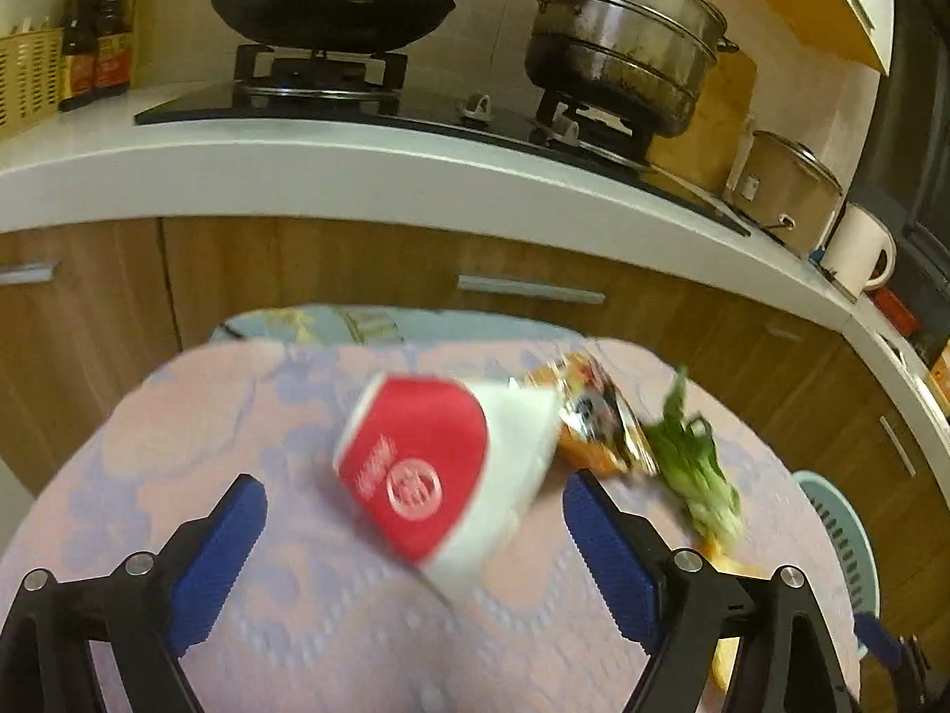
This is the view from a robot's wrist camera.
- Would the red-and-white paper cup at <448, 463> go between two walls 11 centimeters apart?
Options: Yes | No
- Yes
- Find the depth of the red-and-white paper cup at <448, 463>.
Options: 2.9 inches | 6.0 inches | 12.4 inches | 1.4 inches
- 6.0 inches
